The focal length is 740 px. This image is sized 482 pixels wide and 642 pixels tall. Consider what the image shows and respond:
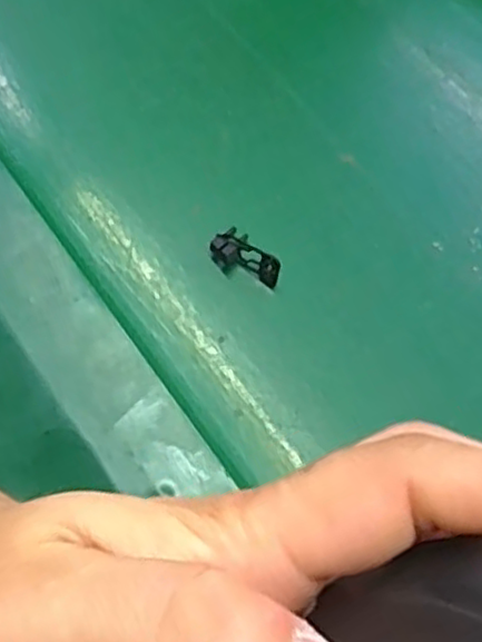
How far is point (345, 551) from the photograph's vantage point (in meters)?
0.14

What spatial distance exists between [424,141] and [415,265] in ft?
0.28

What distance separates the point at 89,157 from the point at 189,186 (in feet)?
0.21

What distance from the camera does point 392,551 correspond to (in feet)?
0.48

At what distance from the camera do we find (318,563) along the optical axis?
0.14 m

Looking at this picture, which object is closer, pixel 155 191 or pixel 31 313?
pixel 31 313

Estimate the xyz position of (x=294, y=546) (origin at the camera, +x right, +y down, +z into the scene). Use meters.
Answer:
(0.010, 0.043, 0.144)

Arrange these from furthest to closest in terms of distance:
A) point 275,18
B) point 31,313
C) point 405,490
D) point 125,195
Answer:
point 275,18 > point 125,195 > point 31,313 > point 405,490

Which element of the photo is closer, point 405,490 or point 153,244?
point 405,490

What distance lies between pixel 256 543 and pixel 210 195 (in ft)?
1.06

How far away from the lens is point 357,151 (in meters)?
0.46

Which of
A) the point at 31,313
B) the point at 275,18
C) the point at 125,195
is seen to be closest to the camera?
the point at 31,313

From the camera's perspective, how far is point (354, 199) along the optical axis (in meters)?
0.45

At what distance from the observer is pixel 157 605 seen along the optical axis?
125mm

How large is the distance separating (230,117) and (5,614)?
0.38m

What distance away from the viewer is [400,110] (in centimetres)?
47.4

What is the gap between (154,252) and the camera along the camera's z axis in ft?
1.40

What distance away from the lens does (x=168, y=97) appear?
466mm

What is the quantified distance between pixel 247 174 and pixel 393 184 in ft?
0.29

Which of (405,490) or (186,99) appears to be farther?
(186,99)

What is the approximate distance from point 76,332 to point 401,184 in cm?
21.6

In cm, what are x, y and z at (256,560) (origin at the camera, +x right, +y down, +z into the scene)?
(0.3, 4.6, 14.4)

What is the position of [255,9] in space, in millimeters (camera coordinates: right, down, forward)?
(10, -211, 496)
